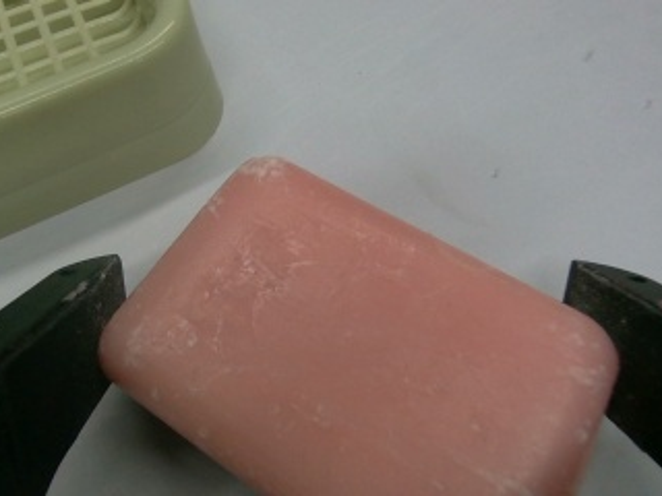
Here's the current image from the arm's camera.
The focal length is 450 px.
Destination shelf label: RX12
checking depth order, the spot at pixel (629, 259) or the spot at pixel (325, 317) nearer the camera?
The spot at pixel (325, 317).
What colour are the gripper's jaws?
Black or very dark
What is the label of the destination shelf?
The destination shelf is labelled RX12.
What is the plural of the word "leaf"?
The plural of "leaf" is "leaves".
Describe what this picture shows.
A pink bar of soap sits between two dark gripper jaws above a white surface, with part of a pale green plastic holder with a grid in the upper left corner.
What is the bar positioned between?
The bar is between the two dark jaws of the gripper.
Depth reading at the spot at pixel (73, 228)?
11.2 cm.
How far from the spot at pixel (460, 118) is the pink soap bar at pixel (354, 342)?
8.7 cm.
Is it the pink soap bar at pixel (354, 342) or the spot at pixel (460, 118) that's farther from the camera?
The spot at pixel (460, 118).
